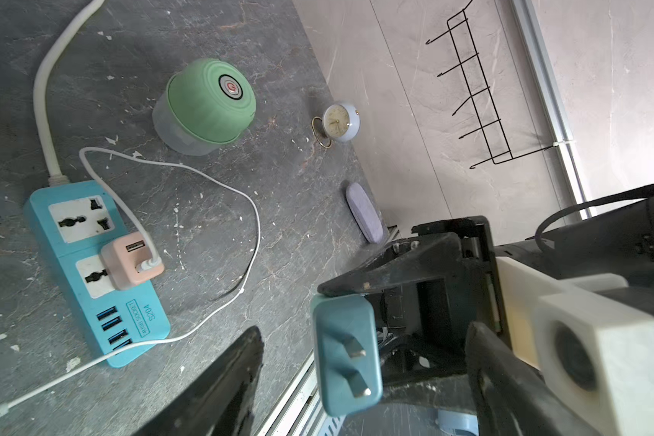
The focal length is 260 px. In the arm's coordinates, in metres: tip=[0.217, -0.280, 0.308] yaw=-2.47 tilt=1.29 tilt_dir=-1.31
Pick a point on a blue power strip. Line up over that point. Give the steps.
Blue power strip: pixel (98, 274)
Going straight down, the gripper lands at: (120, 366)
Gap right in the image ~ -0.045 m
Gap up in the image ~ 0.064 m
Image right, in the arm's axes = (cos(yaw), sin(yaw)) = (cos(-2.47), sin(-2.47)) = (-0.783, -0.622)
Image up, in the arm's axes = (-sin(yaw), cos(yaw)) = (0.622, -0.783)
Move = gap right * image right + gap up * image up = -0.045 * (-0.783, -0.622) + 0.064 * (0.622, -0.783) = (0.075, -0.022) m
New position = tip + move = (0.217, -0.280) + (0.075, -0.022) = (0.292, -0.302) m
Distance to move = sqrt(0.075**2 + (-0.022)**2) = 0.078 m
Lined up already (within 0.02 m)? 0.078 >= 0.02, so no
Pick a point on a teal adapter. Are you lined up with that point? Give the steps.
Teal adapter: pixel (346, 354)
Going straight down, the gripper lands at: (120, 366)
Gap right in the image ~ 0.020 m
Gap up in the image ~ -0.002 m
Image right, in the arm's axes = (cos(yaw), sin(yaw)) = (cos(-2.47), sin(-2.47)) = (-0.783, -0.622)
Image up, in the arm's axes = (-sin(yaw), cos(yaw)) = (0.622, -0.783)
Move = gap right * image right + gap up * image up = 0.020 * (-0.783, -0.622) + (-0.002) * (0.622, -0.783) = (-0.017, -0.011) m
New position = tip + move = (0.217, -0.280) + (-0.017, -0.011) = (0.200, -0.291) m
Distance to move = sqrt((-0.017)**2 + (-0.011)**2) = 0.02025 m
Lined up (within 0.02 m)? 0.02025 >= 0.02, so no
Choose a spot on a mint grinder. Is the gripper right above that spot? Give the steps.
Mint grinder: pixel (205, 104)
Going straight down, the gripper lands at: (120, 366)
Gap right in the image ~ -0.046 m (measured in the arm's xy plane; from this camera angle, the point appears right of the landing spot)
Gap up in the image ~ 0.223 m
Image right, in the arm's axes = (cos(yaw), sin(yaw)) = (cos(-2.47), sin(-2.47)) = (-0.783, -0.622)
Image up, in the arm's axes = (-sin(yaw), cos(yaw)) = (0.622, -0.783)
Move = gap right * image right + gap up * image up = -0.046 * (-0.783, -0.622) + 0.223 * (0.622, -0.783) = (0.175, -0.146) m
New position = tip + move = (0.217, -0.280) + (0.175, -0.146) = (0.392, -0.426) m
Distance to move = sqrt(0.175**2 + (-0.146)**2) = 0.228 m
Lined up (within 0.02 m)? 0.228 >= 0.02, so no
